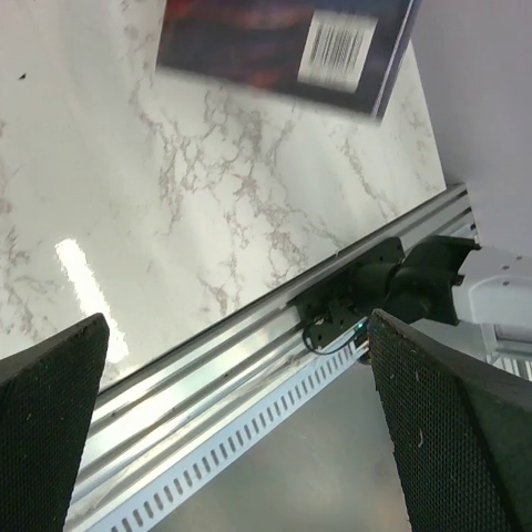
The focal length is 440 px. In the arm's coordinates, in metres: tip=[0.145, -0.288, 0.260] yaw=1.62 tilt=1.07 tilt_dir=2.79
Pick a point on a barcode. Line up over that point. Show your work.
Barcode: at (341, 42)
Where the gripper would land: (63, 305)
Offset right in the picture ≈ 0.093 m
Offset up in the picture ≈ 0.146 m
Picture right, in the arm's axes = (cos(yaw), sin(yaw)) = (cos(1.62), sin(1.62)) = (-0.049, 0.999)
Picture up, in the arm's axes = (-sin(yaw), cos(yaw)) = (-0.999, -0.049)
Move = offset right × picture right + offset up × picture up = 0.093 × (-0.049, 0.999) + 0.146 × (-0.999, -0.049) = (-0.150, 0.086) m
Target = tip + move = (0.145, -0.288) + (-0.150, 0.086) = (-0.005, -0.202) m
Distance to move = √((-0.150)² + 0.086²) = 0.173 m
Lined up to begin with (within 0.02 m)? 0.173 ≥ 0.02, so no
